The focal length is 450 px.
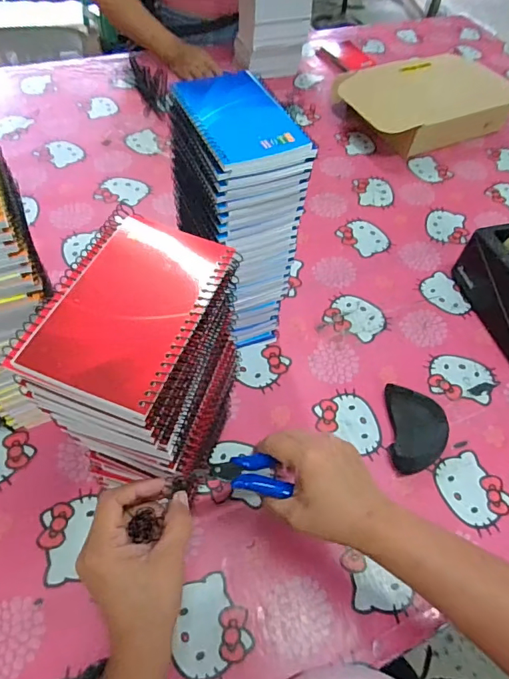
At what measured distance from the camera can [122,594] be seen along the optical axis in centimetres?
30.0

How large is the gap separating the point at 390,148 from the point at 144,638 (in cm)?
87.7

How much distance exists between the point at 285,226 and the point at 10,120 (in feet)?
2.305

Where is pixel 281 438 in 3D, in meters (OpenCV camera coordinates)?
(0.023, 0.082, 0.379)

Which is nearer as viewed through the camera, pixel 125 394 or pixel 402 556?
pixel 125 394

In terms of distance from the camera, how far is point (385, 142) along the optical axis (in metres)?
0.878

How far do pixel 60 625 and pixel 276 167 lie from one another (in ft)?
1.509

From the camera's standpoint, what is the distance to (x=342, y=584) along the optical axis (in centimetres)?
45.7

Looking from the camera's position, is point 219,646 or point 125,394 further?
point 219,646

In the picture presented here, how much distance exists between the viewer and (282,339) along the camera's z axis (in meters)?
0.611

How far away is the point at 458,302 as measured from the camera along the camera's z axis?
668mm

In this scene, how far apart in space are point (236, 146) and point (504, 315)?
0.445 meters

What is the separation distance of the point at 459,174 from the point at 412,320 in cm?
39.3

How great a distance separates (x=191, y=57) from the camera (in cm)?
96.0

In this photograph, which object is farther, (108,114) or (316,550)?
(108,114)

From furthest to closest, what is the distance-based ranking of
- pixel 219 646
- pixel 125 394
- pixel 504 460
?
pixel 504 460 → pixel 219 646 → pixel 125 394

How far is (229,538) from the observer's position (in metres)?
0.473

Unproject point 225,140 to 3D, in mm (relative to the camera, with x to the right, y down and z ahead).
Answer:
(-24, -168, 376)

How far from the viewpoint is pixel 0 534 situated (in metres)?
0.462

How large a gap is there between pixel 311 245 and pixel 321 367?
0.221m

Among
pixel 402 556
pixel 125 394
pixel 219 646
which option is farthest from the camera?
pixel 219 646

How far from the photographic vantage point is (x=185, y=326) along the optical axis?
0.884 ft

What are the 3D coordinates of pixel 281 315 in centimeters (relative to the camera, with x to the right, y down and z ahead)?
(3.8, -3.4, 63.4)
